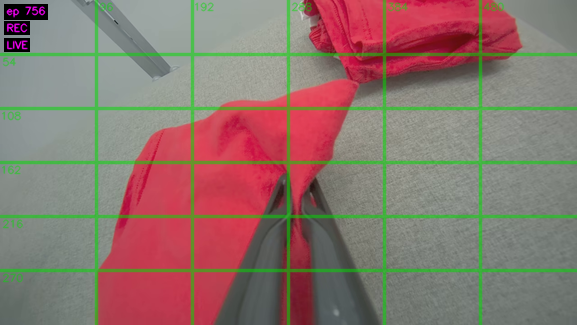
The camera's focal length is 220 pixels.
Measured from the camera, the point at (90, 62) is 62.5 cm away.
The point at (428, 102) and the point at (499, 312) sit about 15.0 cm from each other.
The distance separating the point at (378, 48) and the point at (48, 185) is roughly 48.4 cm.
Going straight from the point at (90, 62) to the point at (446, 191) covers 89.3 cm.
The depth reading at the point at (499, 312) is 11.8 cm.
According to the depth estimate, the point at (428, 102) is 18.5 cm from the camera.
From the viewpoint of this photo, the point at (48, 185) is 32.4 cm away.
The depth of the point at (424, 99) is 18.7 cm.
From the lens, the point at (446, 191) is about 15.0 cm away.
